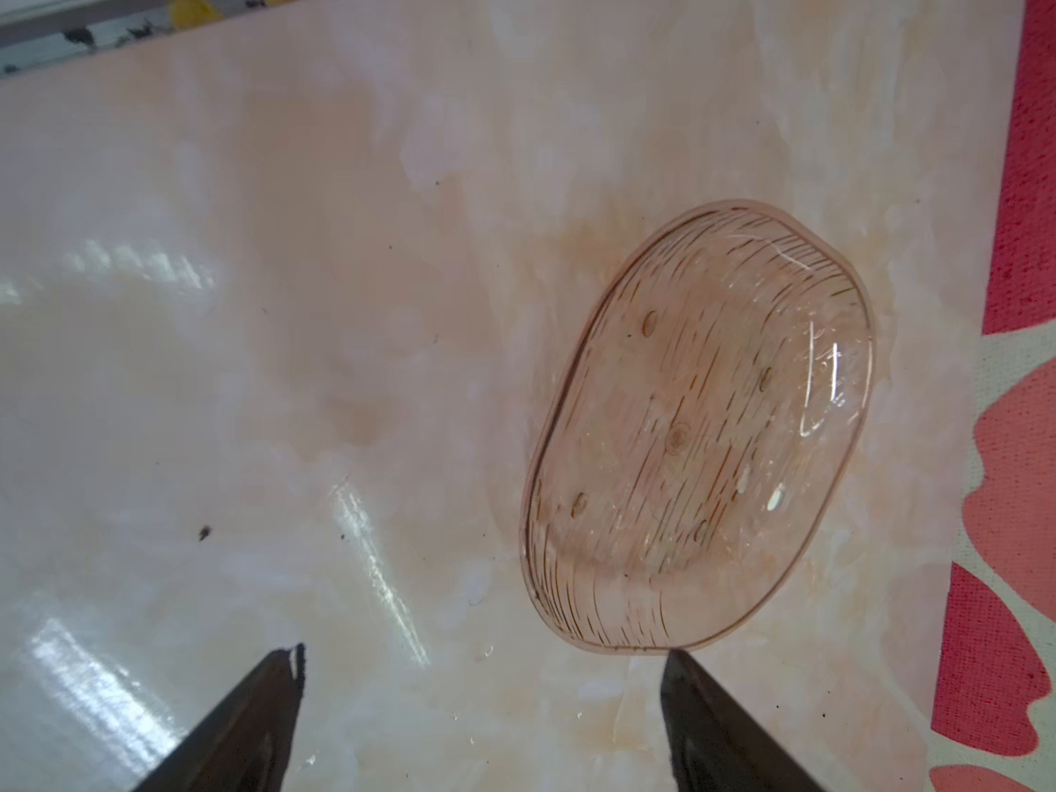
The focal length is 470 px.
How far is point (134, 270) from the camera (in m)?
0.100
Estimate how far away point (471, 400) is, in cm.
13.9
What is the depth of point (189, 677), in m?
0.128
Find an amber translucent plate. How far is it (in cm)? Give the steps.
Pixel: (710, 404)
Edge pixels: (606, 650), (791, 218)
Apparent size = sqrt((791 - 606)^2 + (650 - 218)^2) = 470 px
Real size: about 17.0 cm
Depth = focal length * real size / apparent size = 470 * 17.0 / 470 = 17.0 cm
